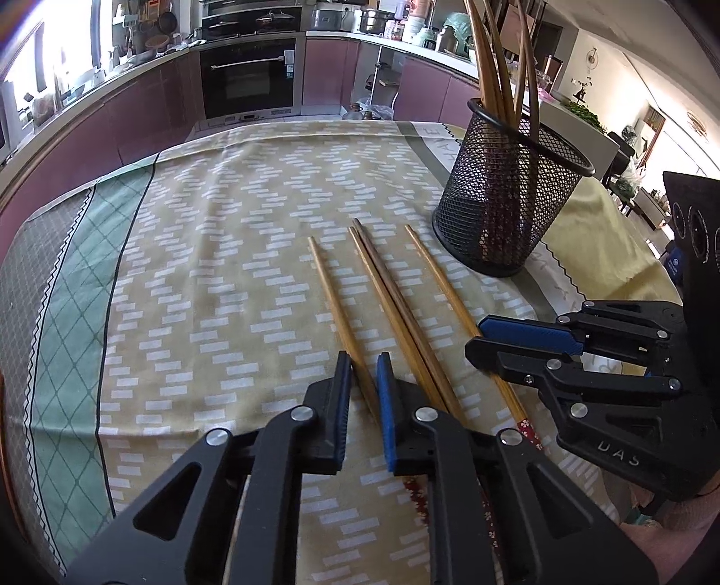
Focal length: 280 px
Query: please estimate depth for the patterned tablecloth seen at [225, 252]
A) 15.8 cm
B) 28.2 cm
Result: A
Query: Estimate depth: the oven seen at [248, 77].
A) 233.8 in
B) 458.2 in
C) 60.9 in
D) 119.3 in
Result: C
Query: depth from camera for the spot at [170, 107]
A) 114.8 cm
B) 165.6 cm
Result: A
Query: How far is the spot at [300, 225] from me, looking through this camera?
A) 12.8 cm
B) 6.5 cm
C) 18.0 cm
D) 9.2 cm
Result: C
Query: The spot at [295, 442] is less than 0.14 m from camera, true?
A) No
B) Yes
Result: B
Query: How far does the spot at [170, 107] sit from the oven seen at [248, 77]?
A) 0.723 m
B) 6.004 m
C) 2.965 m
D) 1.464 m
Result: A
